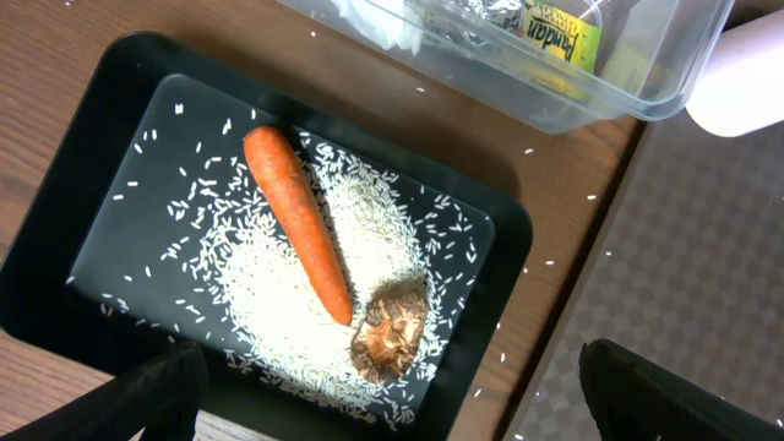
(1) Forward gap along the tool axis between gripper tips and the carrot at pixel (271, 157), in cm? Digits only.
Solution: 16.0
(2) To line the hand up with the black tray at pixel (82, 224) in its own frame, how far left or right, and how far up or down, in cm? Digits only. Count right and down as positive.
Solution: (-19.8, 4.0)
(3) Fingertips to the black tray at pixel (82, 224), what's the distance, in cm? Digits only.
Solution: 25.3
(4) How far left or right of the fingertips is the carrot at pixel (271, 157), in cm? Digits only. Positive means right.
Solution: -7.3
